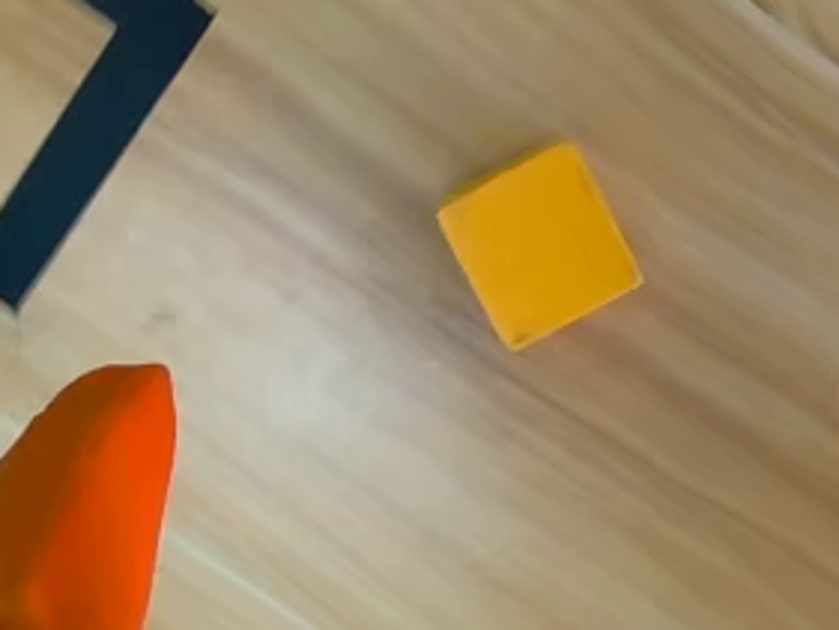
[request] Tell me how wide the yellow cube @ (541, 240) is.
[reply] 1.5 inches.
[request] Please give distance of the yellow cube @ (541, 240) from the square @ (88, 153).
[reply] 5.2 inches.
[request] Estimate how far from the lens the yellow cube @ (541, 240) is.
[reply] 11.3 inches.
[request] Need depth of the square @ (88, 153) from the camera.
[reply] 12.7 inches.
